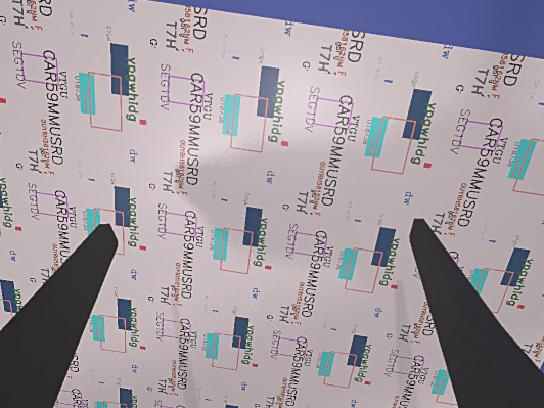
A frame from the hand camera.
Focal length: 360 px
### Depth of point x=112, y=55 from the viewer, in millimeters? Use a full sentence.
Point x=112, y=55 has a depth from the camera of 132 millimeters.

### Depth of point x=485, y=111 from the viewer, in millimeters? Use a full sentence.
Point x=485, y=111 has a depth from the camera of 123 millimeters.

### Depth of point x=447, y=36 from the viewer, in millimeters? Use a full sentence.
Point x=447, y=36 has a depth from the camera of 116 millimeters.

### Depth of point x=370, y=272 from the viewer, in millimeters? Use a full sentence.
Point x=370, y=272 has a depth from the camera of 152 millimeters.

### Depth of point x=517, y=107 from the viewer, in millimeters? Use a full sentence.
Point x=517, y=107 has a depth from the camera of 121 millimeters.

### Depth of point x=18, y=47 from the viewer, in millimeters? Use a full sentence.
Point x=18, y=47 has a depth from the camera of 135 millimeters.

